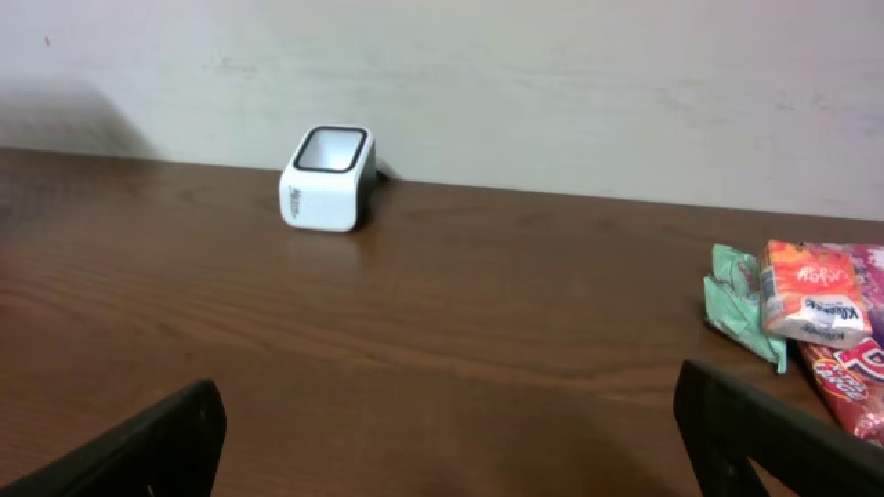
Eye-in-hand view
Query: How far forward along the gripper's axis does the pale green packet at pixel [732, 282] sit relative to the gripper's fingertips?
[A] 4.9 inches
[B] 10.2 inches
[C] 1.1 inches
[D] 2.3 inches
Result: B
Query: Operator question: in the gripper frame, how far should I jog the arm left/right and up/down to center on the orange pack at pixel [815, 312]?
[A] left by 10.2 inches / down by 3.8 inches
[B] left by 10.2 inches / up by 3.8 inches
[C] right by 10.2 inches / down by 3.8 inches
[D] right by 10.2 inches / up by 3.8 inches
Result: C
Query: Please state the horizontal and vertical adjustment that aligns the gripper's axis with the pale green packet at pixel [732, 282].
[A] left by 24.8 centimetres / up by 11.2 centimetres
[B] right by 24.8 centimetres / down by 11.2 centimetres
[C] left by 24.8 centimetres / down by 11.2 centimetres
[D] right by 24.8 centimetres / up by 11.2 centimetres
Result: B
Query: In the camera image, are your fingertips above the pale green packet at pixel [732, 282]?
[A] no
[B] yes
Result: A
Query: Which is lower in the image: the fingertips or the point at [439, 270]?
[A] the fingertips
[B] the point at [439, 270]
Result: A
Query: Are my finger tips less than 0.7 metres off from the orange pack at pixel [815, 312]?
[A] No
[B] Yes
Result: B
